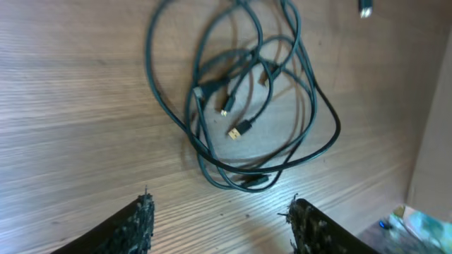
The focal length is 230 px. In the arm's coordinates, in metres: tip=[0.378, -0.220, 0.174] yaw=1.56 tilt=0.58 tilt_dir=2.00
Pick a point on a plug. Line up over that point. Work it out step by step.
Plug: pixel (237, 131)
Going straight down, the gripper lands at: (139, 125)
Offset right in the image ≈ 0.124 m
Offset up in the image ≈ -0.020 m
Image right, in the arm's axes = (cos(yaw), sin(yaw)) = (cos(1.56), sin(1.56)) = (0.011, 1.000)
Image up, in the arm's axes = (-sin(yaw), cos(yaw)) = (-1.000, 0.011)
Move = offset right × image right + offset up × image up = 0.124 × (0.011, 1.000) + (-0.020) × (-1.000, 0.011) = (0.021, 0.124) m
Target = tip + move = (0.378, -0.220) + (0.021, 0.124) = (0.399, -0.096) m
Distance to move = √(0.021² + 0.124²) = 0.126 m
Lined up before the move (within 0.02 m)? 0.126 ≥ 0.02, so no
